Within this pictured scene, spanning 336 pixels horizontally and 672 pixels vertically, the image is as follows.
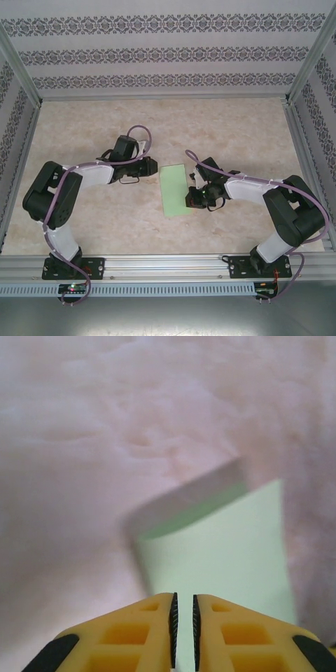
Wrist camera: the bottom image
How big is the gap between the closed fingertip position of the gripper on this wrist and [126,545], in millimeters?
50

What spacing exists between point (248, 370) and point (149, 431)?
10.7cm

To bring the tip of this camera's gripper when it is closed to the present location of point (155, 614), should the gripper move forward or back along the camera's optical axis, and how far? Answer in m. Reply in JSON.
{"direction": "back", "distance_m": 0.019}

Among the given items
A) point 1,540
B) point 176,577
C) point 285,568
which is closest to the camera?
point 1,540

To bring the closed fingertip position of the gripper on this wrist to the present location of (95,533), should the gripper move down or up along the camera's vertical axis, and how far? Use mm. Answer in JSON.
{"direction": "up", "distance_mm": 22}

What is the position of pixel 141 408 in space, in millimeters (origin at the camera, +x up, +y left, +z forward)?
(50, 14, 145)

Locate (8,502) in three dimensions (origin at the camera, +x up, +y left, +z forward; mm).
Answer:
(0, 60, 107)

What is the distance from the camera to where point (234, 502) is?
179mm

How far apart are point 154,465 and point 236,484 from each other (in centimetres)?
6.4

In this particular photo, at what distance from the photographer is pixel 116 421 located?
0.447 ft

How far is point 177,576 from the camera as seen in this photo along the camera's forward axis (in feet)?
0.485

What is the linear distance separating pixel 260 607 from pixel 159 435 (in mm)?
132

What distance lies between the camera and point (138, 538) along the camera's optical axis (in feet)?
0.450

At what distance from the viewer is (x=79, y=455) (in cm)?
12.5

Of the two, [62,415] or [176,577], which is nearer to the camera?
[62,415]

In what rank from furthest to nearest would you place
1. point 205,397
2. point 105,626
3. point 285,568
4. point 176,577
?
point 285,568 → point 205,397 → point 176,577 → point 105,626

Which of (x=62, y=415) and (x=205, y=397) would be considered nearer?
(x=62, y=415)

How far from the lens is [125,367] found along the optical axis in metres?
0.142

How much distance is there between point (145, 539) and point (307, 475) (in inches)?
6.74

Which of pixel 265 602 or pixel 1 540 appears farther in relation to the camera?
pixel 265 602

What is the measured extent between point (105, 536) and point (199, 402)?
10.0 centimetres

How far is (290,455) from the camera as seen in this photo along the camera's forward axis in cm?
22.2

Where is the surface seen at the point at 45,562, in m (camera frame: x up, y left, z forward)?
(-0.023, 0.049, 0.112)

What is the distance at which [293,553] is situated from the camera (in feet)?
0.695

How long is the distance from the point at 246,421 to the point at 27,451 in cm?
14.3

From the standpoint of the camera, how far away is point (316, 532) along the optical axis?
0.774 feet

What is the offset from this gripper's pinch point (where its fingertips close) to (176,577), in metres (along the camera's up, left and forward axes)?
(-0.005, 0.001, 0.054)
